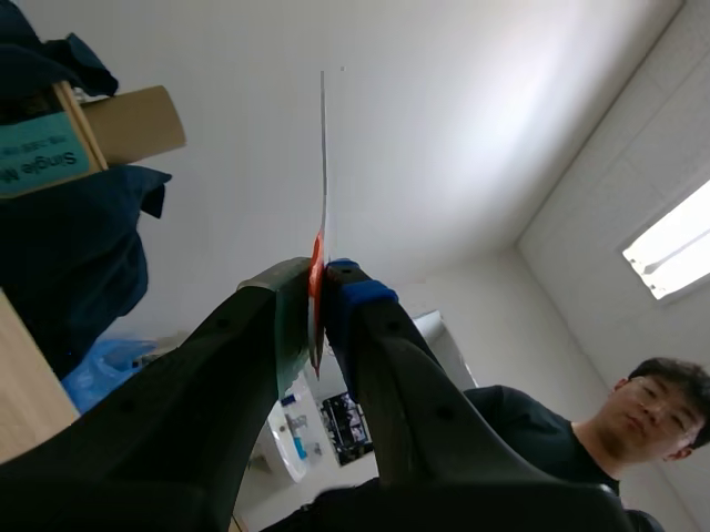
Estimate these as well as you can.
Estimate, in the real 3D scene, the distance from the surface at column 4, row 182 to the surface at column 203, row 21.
22.4 inches
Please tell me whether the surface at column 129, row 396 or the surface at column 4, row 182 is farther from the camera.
the surface at column 4, row 182
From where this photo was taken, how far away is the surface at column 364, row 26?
38.8 inches
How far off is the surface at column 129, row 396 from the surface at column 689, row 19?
67.9 inches
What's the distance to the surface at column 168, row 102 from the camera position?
20.6 inches
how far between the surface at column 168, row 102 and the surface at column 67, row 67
4.2 inches
